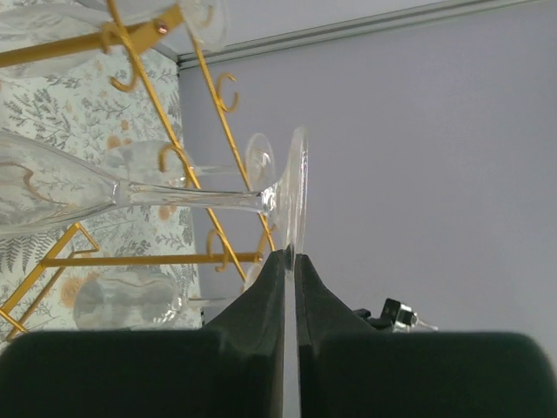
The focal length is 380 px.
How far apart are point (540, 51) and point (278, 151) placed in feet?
1.979

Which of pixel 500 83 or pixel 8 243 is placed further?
pixel 500 83

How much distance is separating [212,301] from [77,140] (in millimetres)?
529

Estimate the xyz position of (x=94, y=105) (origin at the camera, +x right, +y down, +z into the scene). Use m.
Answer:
(-0.310, -0.174, 0.647)

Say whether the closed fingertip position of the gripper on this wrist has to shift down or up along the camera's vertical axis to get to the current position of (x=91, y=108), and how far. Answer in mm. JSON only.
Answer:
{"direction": "up", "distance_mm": 189}

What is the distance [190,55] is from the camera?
96.0 centimetres

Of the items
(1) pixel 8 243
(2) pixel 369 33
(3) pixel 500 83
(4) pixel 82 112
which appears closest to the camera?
(1) pixel 8 243

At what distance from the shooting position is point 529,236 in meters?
0.767

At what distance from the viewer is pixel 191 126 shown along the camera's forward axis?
991mm

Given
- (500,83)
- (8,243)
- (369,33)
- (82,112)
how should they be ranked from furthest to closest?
(369,33) → (500,83) → (82,112) → (8,243)

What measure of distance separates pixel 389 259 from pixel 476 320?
231 millimetres

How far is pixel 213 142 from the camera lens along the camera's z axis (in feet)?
3.217

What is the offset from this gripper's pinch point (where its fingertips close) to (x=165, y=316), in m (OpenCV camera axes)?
(-0.115, 0.085, 0.221)

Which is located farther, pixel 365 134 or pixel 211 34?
pixel 365 134

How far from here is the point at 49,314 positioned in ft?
1.728

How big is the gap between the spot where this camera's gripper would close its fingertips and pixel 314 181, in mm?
767

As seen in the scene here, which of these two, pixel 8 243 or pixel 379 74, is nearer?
pixel 8 243

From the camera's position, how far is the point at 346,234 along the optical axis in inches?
34.96

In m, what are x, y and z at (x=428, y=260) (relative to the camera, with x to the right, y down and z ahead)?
(0.342, 0.118, 0.832)

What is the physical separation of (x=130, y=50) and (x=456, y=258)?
792 mm

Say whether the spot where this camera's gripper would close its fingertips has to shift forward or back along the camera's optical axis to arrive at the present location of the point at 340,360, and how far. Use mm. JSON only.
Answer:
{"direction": "back", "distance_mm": 116}

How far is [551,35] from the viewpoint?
74.0 cm

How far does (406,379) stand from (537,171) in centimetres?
90.9

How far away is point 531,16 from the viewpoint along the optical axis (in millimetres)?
750

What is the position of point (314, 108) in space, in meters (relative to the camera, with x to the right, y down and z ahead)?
(0.088, -0.242, 0.900)

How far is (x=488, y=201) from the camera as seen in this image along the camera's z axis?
2.588ft

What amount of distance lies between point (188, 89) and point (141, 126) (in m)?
0.271
